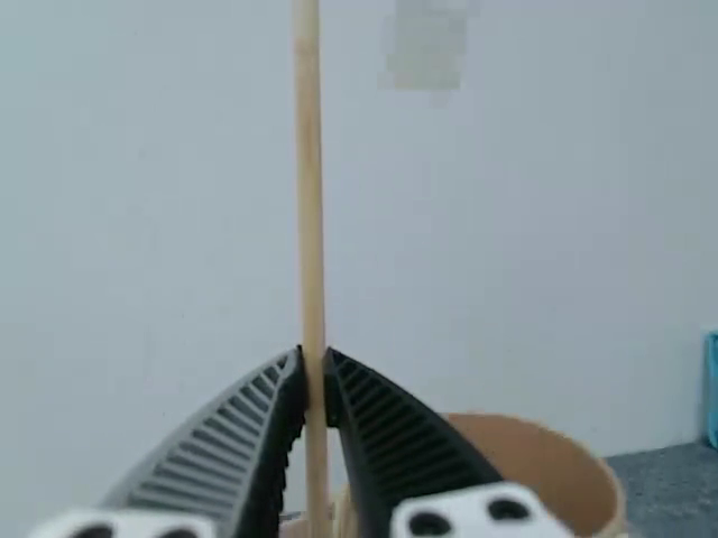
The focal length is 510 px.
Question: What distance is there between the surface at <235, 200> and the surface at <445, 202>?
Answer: 156 mm

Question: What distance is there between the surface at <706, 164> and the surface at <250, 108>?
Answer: 358 mm

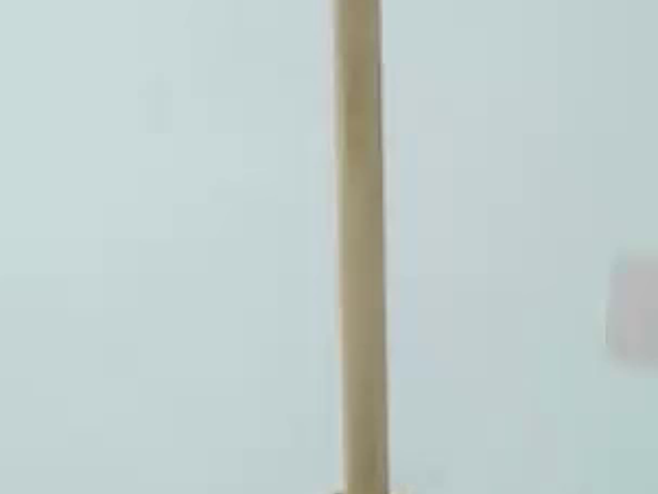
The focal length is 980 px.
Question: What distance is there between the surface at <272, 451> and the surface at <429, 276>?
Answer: 117 mm

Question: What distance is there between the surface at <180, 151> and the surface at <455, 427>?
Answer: 190 mm

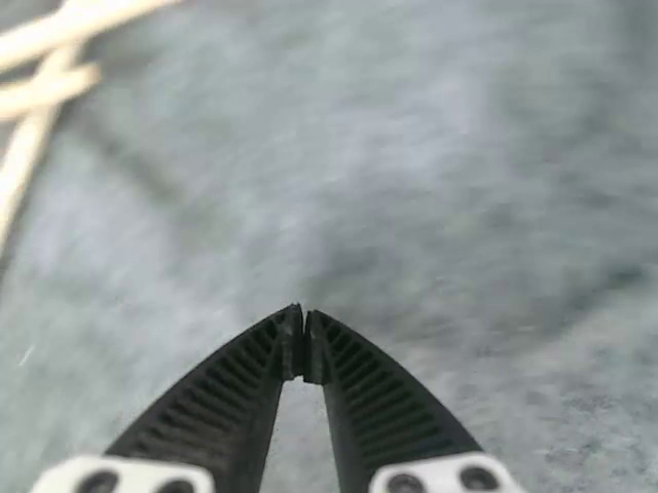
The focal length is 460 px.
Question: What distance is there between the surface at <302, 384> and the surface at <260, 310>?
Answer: 27 mm

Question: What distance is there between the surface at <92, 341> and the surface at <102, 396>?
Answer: 19 mm

